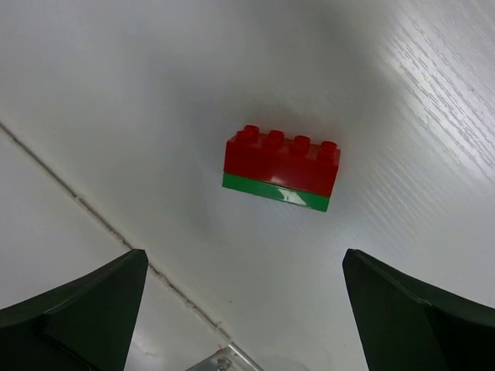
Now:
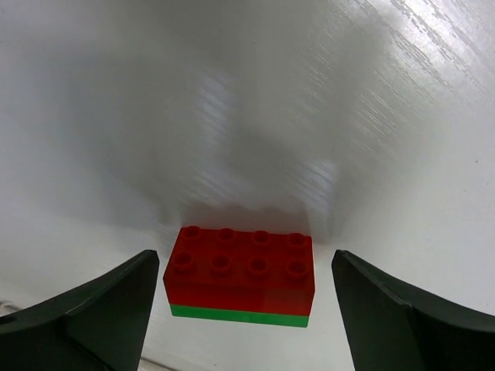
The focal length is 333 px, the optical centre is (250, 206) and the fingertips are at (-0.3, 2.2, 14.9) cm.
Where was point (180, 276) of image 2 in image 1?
[238, 142]
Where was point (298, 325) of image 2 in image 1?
[319, 209]
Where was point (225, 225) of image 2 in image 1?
[276, 127]
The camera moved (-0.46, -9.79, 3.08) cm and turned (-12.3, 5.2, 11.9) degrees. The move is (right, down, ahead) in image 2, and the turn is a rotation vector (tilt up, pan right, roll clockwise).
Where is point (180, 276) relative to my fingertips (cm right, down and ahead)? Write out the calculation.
In image 1: (238, 142)
Lens distortion: small
With the camera's turn undone = (238, 142) rotated by (12.3, -5.2, -11.9) degrees = (184, 70)
Shift in y = 70 - 276 = -206 px
Pixels from centre = 70 - 206 = -136 px
Depth = (focal length · move down - pixels from centre · move ahead) / shift = (333 · (-9.79) - (-136) · 3.08) / (-206) = (-3260.07 - (-418.88)) / (-206) = -2841.19 / (-206) = 13.8 cm
Right of the camera = (x - centre x) · depth / focal length = (180 - 250) · 13.8 / 333 = -2.9 cm
Down from the camera = (y - centre y) · depth / focal length = (276 - 206) · 13.8 / 333 = 2.9 cm
From the fingertips = (right, down, depth) - fingertips = (-2.9, 2.9, 13.8) - (-0.3, 2.2, 14.9) = (-2.6, 0.7, -1.1) cm
Between the fingers? maybe
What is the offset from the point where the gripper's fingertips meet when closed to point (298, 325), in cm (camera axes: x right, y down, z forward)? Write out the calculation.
In image 1: (319, 209)
Lens distortion: small
With the camera's turn undone = (319, 209) rotated by (12.3, -5.2, -11.9) degrees = (281, 126)
Shift in y = 126 - 325 = -199 px
Pixels from centre = 126 - 206 = -80 px
Depth = (focal length · move down - pixels from centre · move ahead) / shift = (333 · (-9.79) - (-80) · 3.08) / (-199) = (-3260.07 - (-246.4)) / (-199) = -3013.67 / (-199) = 15.1 cm
Right of the camera = (x - centre x) · depth / focal length = (298 - 250) · 15.1 / 333 = 2.2 cm
Down from the camera = (y - centre y) · depth / focal length = (325 - 206) · 15.1 / 333 = 5.4 cm
From the fingertips = (right, down, depth) - fingertips = (2.2, 5.4, 15.1) - (-0.3, 2.2, 14.9) = (2.5, 3.2, 0.2) cm
Between the fingers? no
